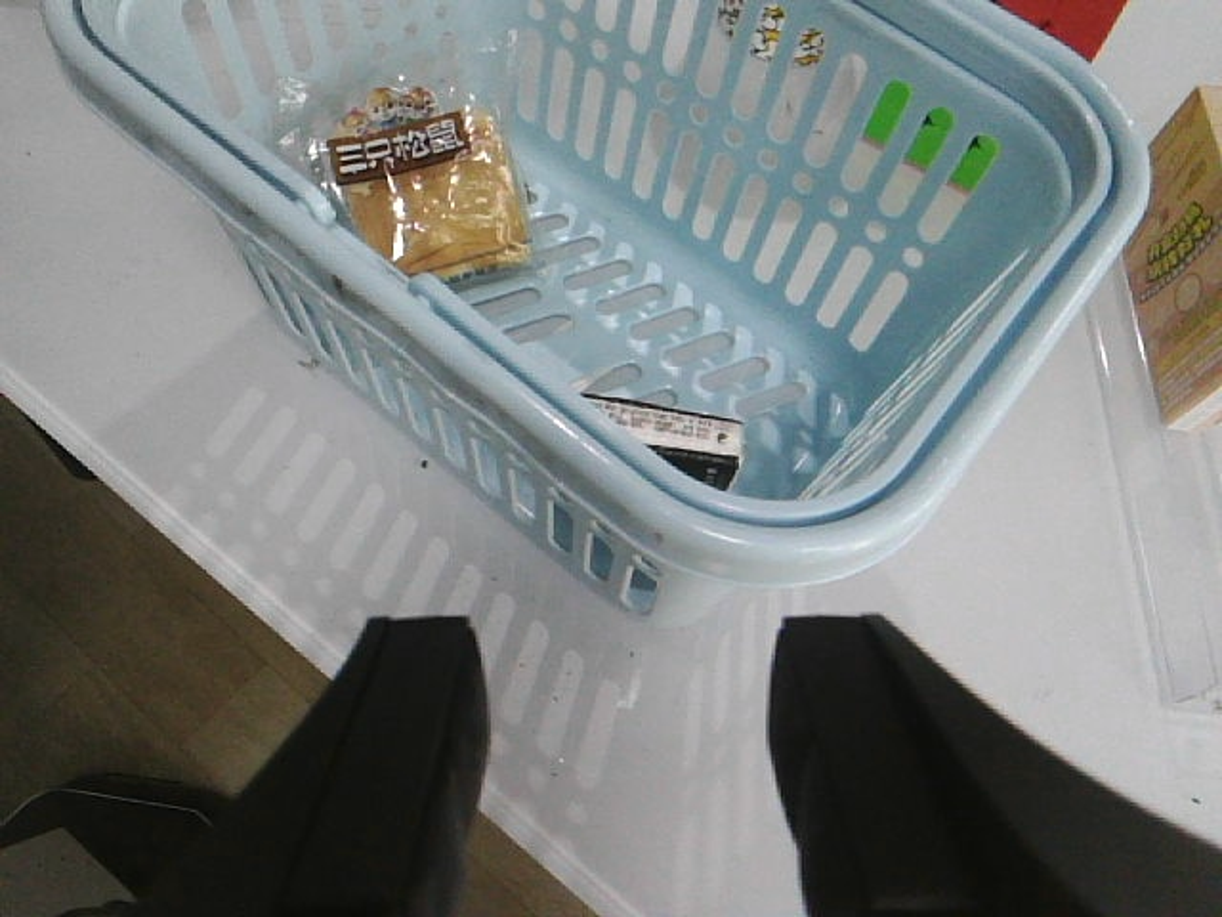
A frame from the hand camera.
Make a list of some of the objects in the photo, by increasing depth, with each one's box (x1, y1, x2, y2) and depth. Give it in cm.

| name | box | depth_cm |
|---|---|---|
| brown snack packet | [330, 90, 531, 281] | 41.4 |
| light blue plastic basket | [44, 0, 1148, 621] | 44.1 |
| clear plastic tray | [1088, 269, 1222, 714] | 46.5 |
| brown cardboard box | [1125, 86, 1222, 430] | 47.5 |

